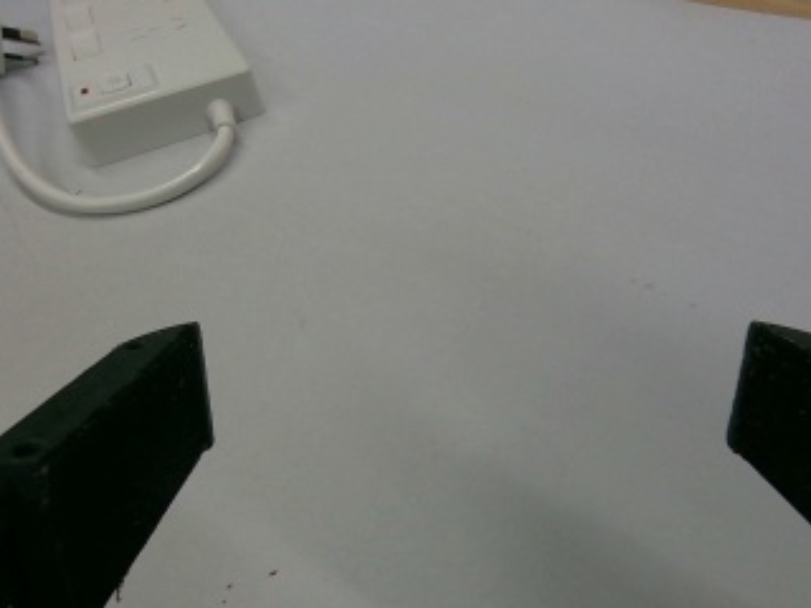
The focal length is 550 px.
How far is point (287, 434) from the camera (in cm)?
15.8
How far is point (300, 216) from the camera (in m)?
0.222
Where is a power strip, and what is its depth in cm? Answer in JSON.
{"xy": [150, 59], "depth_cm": 27.1}
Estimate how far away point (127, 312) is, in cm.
19.4
